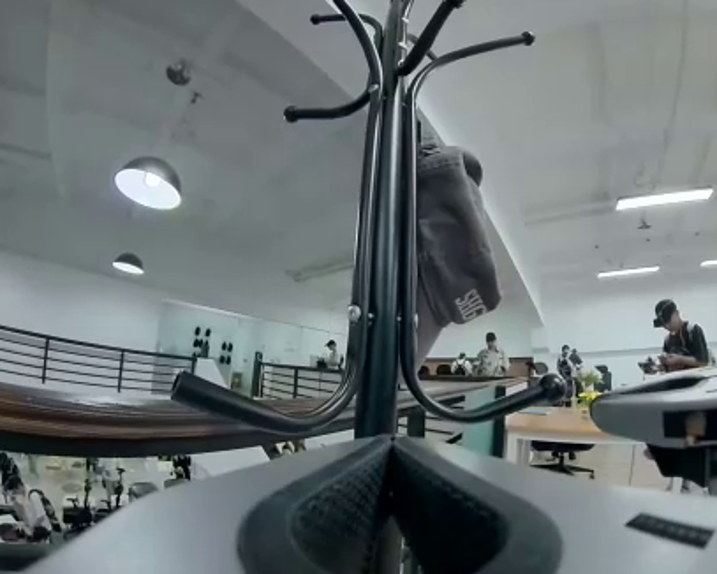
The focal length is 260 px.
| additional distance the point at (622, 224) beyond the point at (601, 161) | 81 cm. |
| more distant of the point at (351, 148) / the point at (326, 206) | The point at (326, 206). |
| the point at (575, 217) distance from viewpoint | 320 cm. |
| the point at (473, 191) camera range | 23 cm. |
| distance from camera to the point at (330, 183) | 336 cm. |
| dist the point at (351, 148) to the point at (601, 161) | 291 cm. |
